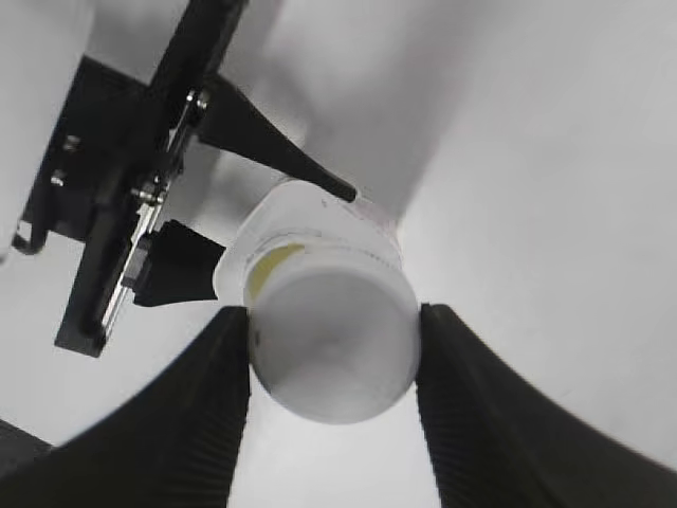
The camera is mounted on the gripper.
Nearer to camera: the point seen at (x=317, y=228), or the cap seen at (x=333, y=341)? That would be the cap.
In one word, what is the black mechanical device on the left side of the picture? Gripper
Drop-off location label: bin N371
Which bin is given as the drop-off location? The drop-off location is bin N371.
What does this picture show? A white item with a rounded end sits between two dark fingers at the bottom, while a black robot gripper on the left also holds it, above a pale surface.
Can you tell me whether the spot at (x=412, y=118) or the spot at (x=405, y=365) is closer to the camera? The spot at (x=405, y=365) is closer.
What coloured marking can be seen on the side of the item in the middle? A yellow patch
